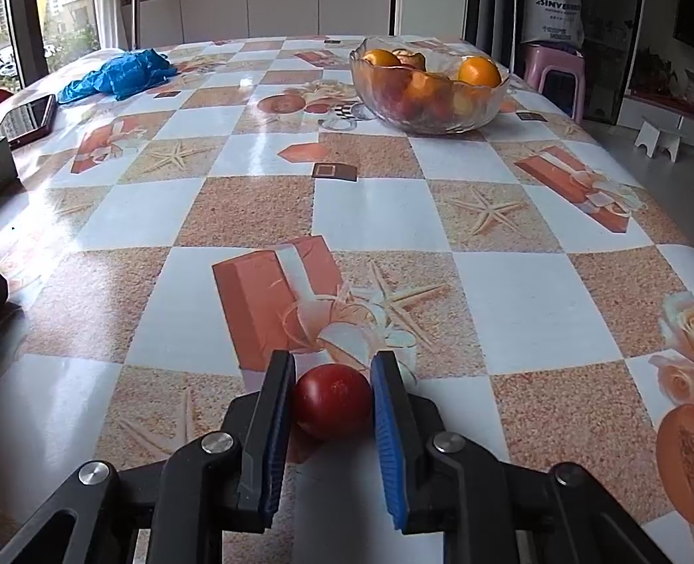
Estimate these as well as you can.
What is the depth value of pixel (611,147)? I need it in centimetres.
176.5cm.
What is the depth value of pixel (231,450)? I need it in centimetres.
7.4cm.
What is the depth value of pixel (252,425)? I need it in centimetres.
8.4cm.
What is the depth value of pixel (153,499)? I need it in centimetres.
6.4cm.
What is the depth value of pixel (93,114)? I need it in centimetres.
33.1cm.
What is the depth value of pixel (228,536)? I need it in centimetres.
9.1cm.
